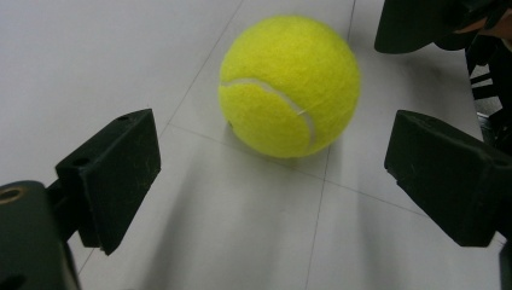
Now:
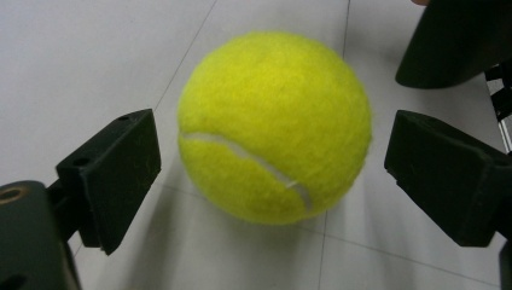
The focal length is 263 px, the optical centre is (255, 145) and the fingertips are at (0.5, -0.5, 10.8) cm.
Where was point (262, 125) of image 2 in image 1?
[283, 69]
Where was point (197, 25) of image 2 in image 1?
[226, 20]
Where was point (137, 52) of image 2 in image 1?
[179, 38]
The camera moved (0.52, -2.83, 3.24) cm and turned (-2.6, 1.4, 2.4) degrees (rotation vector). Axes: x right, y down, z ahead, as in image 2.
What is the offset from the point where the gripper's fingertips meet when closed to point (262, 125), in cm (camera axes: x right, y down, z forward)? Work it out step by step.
In image 1: (283, 69)
Lens distortion: small
Without the rotation = (283, 69) rotated by (2.6, -1.4, -2.4) degrees = (273, 55)
Disparity in y = 55 - 125 = -70 px
Pixels from centre = 55 - 145 = -90 px
Depth = (focal length * move down - pixels from centre * move ahead) / disparity = (263 * (-2.83) - (-90) * 3.24) / (-70) = (-744.29 - (-291.6)) / (-70) = -452.69 / (-70) = 6.5 cm
Right of the camera = (x - centre x) * depth / focal length = (262 - 255) * 6.5 / 263 = 0.2 cm
Down from the camera = (y - centre y) * depth / focal length = (125 - 145) * 6.5 / 263 = -0.5 cm
Offset = (right, down, depth) - fingertips = (0.2, -0.5, 6.5) - (0.5, -0.5, 10.8) = (-0.3, 0.0, -4.3) cm
If I closed now, would that point be between the fingertips? maybe
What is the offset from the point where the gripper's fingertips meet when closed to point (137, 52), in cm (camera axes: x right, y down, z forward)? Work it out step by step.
In image 1: (179, 38)
Lens distortion: small
Without the rotation = (179, 38) rotated by (2.6, -1.4, -2.4) degrees = (166, 26)
Disparity in x = 166 - 137 = 29 px
Pixels from centre = 166 - 255 = -89 px
Depth = (focal length * move right - pixels from centre * move ahead) / disparity = (263 * 0.52 - (-89) * 3.24) / 29 = (136.76 - (-288.36)) / 29 = 425.12 / 29 = 14.7 cm
Right of the camera = (x - centre x) * depth / focal length = (137 - 255) * 14.7 / 263 = -6.6 cm
Down from the camera = (y - centre y) * depth / focal length = (52 - 145) * 14.7 / 263 = -5.2 cm
Offset = (right, down, depth) - fingertips = (-6.6, -5.2, 14.7) - (0.5, -0.5, 10.8) = (-7.1, -4.7, 3.9) cm
If I closed now, would that point be between the fingertips? no
